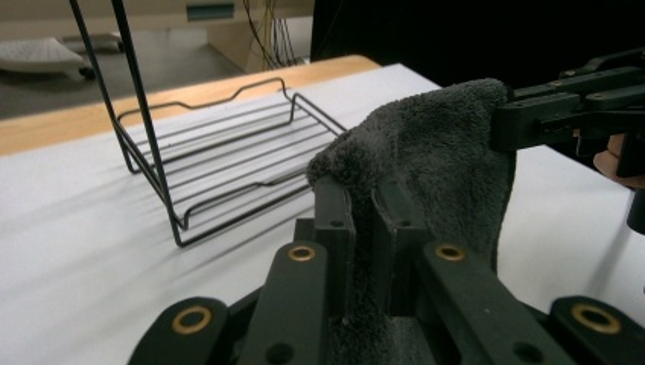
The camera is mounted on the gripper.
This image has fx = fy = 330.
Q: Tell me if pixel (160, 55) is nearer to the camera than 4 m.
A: Yes.
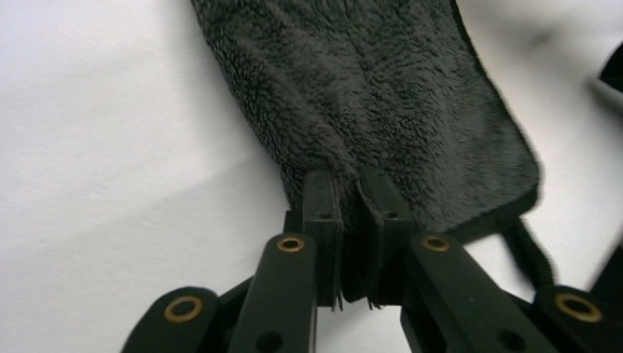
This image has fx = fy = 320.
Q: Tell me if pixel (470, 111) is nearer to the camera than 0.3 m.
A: Yes.
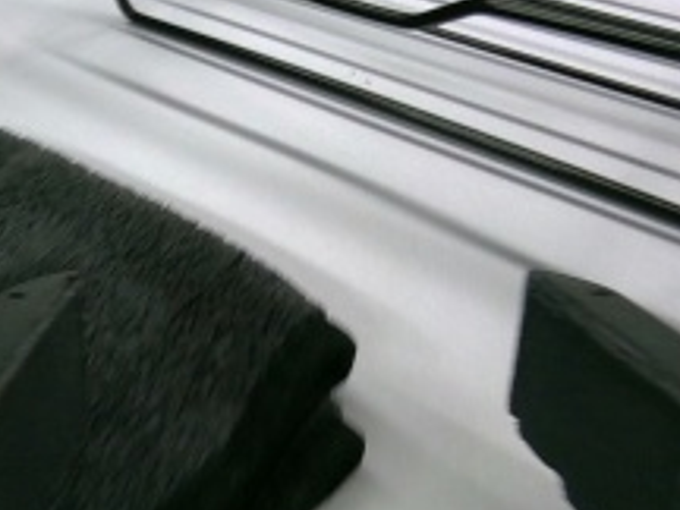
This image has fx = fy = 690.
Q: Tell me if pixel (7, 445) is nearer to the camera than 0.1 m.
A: Yes.
